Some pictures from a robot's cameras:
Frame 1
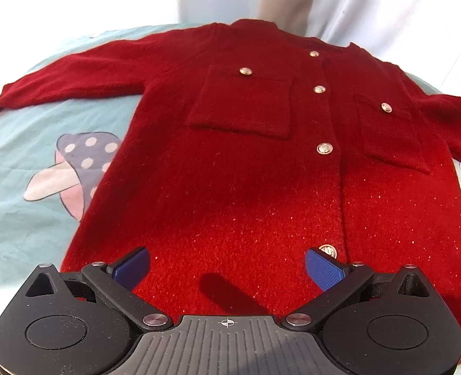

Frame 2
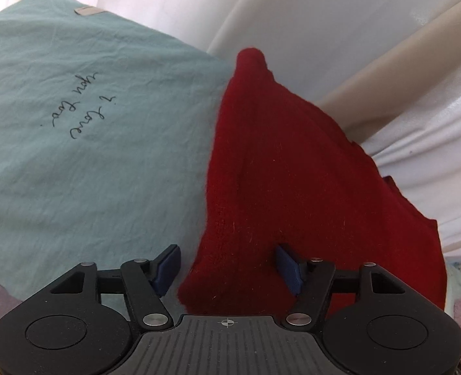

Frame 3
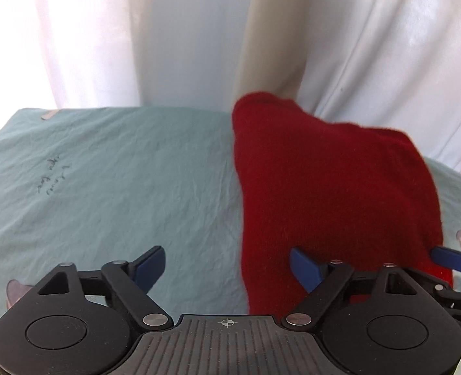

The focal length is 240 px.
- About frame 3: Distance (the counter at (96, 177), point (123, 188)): 49 mm
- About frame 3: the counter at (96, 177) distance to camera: 293 mm
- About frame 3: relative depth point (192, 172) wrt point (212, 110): -106 mm
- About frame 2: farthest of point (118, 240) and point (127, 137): point (127, 137)
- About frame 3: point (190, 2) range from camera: 261 mm
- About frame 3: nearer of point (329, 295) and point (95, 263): point (329, 295)
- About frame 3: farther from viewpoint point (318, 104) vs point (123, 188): point (318, 104)
